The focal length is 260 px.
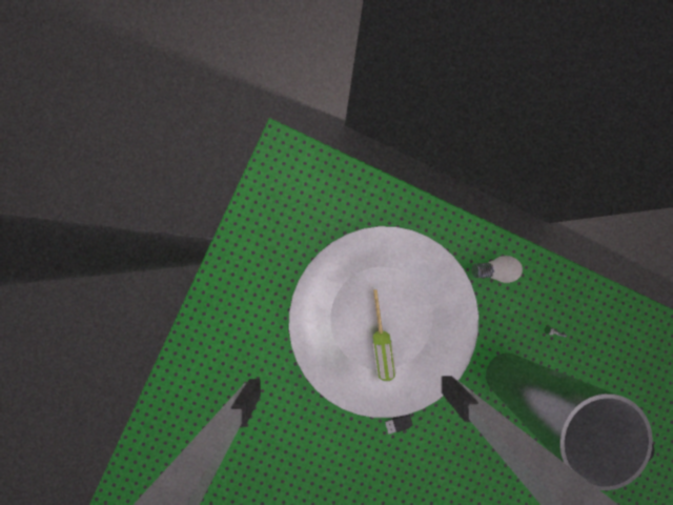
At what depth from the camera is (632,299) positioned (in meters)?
0.318

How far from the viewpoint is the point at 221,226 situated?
0.297 meters

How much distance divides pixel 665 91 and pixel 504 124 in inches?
9.92

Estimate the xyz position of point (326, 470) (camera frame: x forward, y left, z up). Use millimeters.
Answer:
(302, 12, -256)

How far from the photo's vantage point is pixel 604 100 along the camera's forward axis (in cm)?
47.4

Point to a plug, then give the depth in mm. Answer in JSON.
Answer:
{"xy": [399, 423], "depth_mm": 297}

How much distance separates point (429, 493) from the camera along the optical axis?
1.008ft

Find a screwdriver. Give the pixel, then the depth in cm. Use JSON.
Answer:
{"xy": [383, 348], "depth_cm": 27.8}

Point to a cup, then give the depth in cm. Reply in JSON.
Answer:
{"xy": [592, 435], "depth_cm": 23.5}

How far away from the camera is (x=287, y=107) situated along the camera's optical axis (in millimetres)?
969

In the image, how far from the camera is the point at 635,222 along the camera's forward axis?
1028 mm

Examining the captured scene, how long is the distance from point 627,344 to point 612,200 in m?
0.638

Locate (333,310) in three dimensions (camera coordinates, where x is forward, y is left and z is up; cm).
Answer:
(29.8, 0.3, -6.7)

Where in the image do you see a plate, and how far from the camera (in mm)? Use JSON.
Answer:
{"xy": [409, 311], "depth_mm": 302}

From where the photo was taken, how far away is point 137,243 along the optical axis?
1.600 ft

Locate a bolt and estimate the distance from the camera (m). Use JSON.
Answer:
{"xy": [552, 331], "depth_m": 0.303}

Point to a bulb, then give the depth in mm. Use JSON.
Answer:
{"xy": [498, 269], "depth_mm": 285}

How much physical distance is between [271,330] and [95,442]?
3.919 feet

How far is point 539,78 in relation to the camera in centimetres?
48.7

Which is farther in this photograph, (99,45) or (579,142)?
(99,45)

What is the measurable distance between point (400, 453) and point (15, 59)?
1.666 m

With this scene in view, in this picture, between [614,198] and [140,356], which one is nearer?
[614,198]
